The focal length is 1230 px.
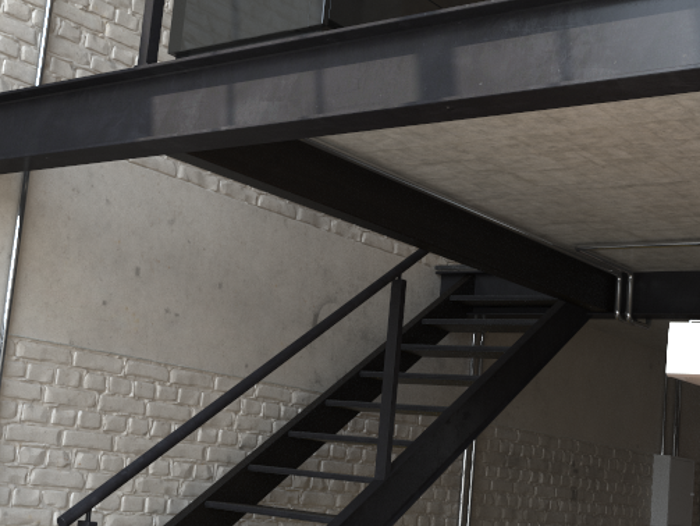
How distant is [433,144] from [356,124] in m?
0.98

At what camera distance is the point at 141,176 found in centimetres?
503

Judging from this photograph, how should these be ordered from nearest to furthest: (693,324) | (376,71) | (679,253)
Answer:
(693,324)
(376,71)
(679,253)

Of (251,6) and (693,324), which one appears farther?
(251,6)

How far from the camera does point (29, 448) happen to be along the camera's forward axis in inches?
178

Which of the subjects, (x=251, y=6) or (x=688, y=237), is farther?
(x=688, y=237)

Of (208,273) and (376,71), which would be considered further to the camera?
(208,273)

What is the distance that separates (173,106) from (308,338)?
1.11 meters

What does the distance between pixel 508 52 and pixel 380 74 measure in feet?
1.23

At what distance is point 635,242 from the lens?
214 inches

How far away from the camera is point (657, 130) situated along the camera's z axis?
3840 millimetres

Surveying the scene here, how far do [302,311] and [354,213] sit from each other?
147cm

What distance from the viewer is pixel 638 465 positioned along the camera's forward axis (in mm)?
8884

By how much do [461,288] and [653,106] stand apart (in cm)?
306

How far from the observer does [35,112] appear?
160 inches

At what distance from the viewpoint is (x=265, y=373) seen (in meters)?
4.20

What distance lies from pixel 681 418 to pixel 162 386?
219 inches

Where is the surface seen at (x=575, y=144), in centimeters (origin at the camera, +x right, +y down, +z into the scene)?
(73, -39, 406)

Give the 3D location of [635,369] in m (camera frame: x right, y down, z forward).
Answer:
(2.02, 0.76, 8.88)

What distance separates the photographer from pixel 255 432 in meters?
5.56

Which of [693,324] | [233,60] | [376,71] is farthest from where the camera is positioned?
[233,60]

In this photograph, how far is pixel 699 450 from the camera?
9799mm

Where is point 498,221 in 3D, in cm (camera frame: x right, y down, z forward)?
(61, -17, 517)
